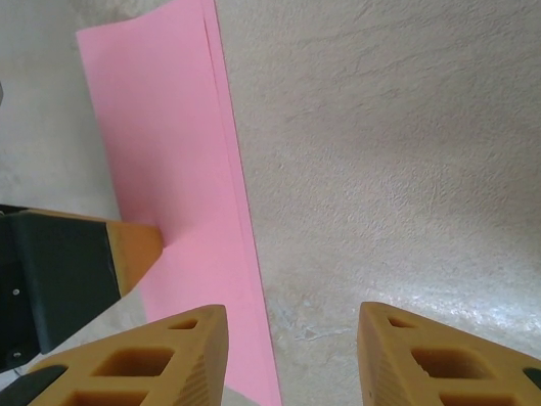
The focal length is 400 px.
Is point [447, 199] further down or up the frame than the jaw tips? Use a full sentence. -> Point [447, 199] is further up in the frame.
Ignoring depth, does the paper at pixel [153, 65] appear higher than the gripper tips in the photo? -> Yes.
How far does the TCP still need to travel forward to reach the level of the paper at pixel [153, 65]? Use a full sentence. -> For the fingertips to be even with the paper at pixel [153, 65], the arm must advance 127 millimeters.
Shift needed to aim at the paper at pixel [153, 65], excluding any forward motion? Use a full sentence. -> To center the paper at pixel [153, 65] on the tool axis, the gripper moves 68 millimeters left and 33 millimeters up.
